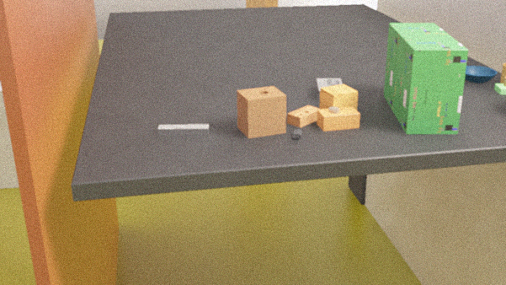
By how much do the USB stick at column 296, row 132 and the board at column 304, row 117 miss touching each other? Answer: 25 mm
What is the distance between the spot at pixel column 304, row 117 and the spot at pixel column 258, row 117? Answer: 97 mm
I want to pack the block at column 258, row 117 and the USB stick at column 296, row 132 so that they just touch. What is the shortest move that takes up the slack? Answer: 13 mm
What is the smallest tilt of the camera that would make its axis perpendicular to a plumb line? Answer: 23 deg
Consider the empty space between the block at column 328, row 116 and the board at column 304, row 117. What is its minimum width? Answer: 10 mm
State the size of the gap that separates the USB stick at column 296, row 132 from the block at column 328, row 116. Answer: 40 mm
